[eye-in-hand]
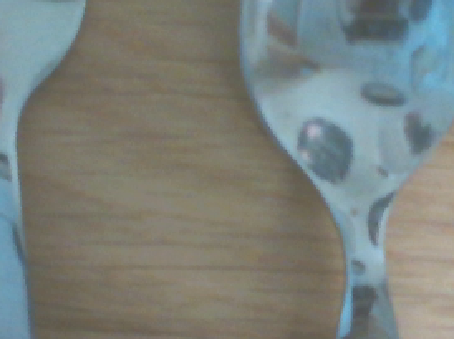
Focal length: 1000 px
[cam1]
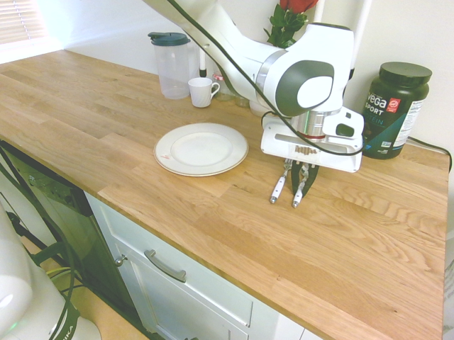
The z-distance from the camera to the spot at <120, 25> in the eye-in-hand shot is 14.5 centimeters.
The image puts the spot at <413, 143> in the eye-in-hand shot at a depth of 14.0 centimeters.
